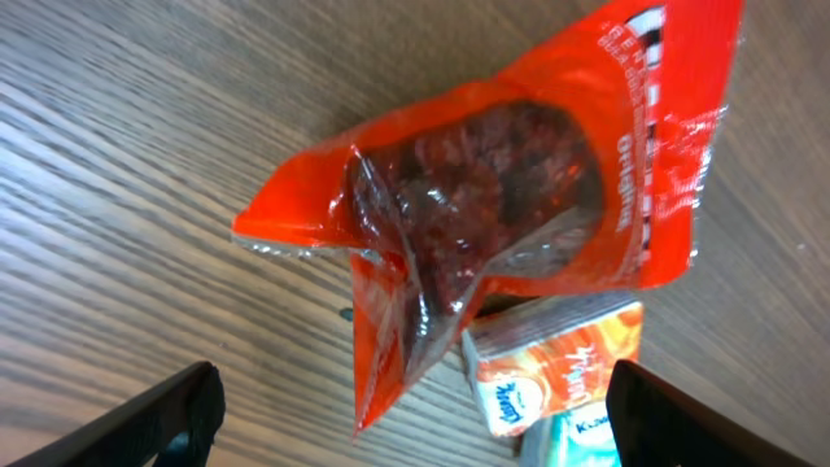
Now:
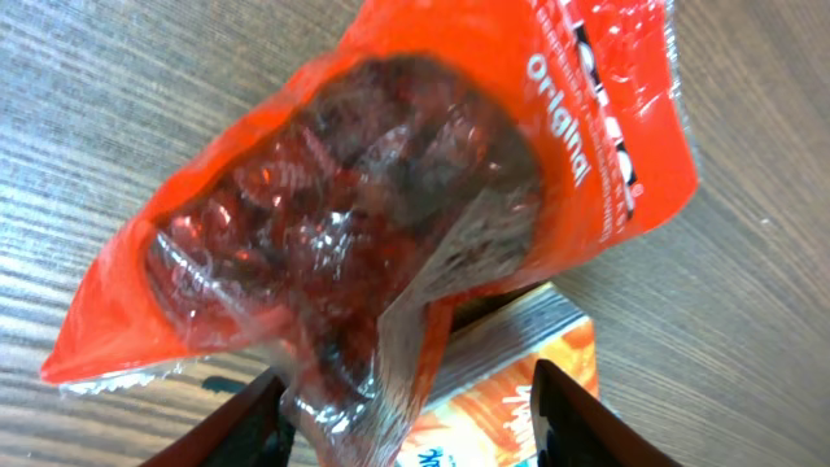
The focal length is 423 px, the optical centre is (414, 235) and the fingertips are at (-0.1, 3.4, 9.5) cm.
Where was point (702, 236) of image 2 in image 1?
[741, 253]
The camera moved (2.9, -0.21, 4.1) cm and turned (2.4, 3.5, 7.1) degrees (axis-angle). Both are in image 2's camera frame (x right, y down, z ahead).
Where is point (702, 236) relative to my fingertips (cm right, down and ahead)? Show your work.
Same point in image 1: (741, 253)
Lens distortion: small
Corrected for the turn = (741, 253) rotated by (-2.4, -3.5, -7.1) degrees = (703, 232)
Disparity in y = 232 - 236 = -4 px, too small to triangulate
Depth by eye ≈ 18.1 cm
Right of the camera ≈ 12.5 cm
Down from the camera ≈ 0.1 cm
From the fingertips = (right, down, depth) - fingertips = (12.5, 0.1, 18.1) - (-0.1, 3.4, 9.5) = (12.6, -3.3, 8.6) cm
If I closed now, would that point be between the fingertips? no
